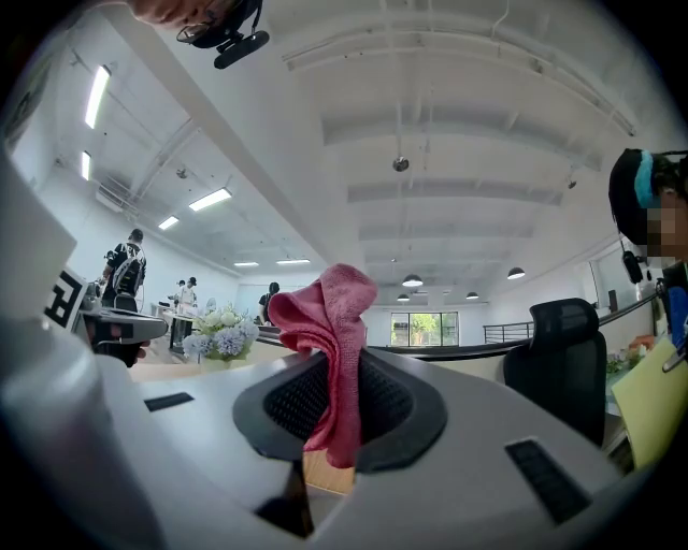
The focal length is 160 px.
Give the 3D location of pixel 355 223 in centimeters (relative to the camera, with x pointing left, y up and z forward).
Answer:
(-24.5, 116.0, 387.7)

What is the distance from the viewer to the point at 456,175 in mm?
2405

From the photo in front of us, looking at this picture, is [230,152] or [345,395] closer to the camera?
[345,395]

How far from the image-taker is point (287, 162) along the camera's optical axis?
1.347 meters

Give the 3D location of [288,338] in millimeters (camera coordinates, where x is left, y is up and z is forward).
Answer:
(39, -46, 103)

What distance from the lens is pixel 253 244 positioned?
4.790 m

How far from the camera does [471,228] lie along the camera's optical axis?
3.529 meters

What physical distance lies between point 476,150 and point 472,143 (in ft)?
0.629

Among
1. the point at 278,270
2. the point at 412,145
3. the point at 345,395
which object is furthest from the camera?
the point at 278,270

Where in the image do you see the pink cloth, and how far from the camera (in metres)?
(327,322), 0.100 metres

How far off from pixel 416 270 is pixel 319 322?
5608mm

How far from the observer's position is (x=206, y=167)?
7.099ft

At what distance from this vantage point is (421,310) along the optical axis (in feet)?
18.977

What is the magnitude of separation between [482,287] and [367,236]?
5.050 m

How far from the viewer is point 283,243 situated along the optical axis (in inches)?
184.09

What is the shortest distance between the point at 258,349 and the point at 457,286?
687.3cm

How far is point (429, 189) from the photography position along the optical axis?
2826 mm

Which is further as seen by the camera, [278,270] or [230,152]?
[278,270]
